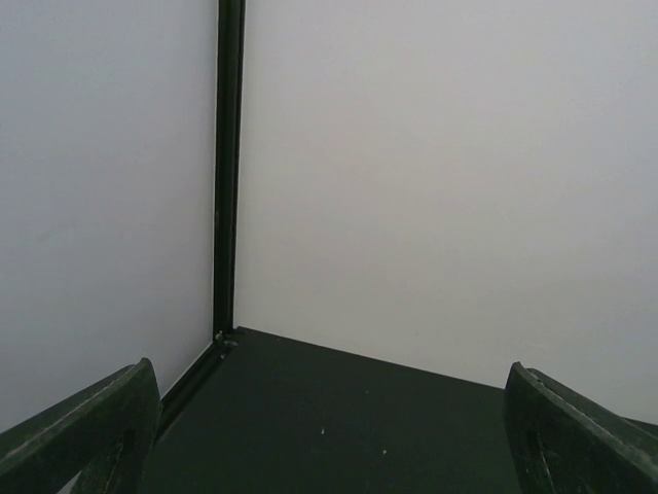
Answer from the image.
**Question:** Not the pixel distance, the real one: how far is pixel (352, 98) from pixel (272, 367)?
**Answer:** approx. 44.0 centimeters

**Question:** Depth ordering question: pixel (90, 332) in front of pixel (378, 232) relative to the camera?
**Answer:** yes

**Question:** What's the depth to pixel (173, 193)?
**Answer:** approx. 55.7 centimeters

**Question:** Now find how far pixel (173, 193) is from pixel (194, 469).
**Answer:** approx. 35.1 centimeters

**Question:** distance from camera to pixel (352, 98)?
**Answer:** approx. 60.0 centimeters

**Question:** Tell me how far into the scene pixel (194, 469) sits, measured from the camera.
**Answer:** approx. 46.7 centimeters

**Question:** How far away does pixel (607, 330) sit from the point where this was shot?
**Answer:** approx. 62.8 centimeters

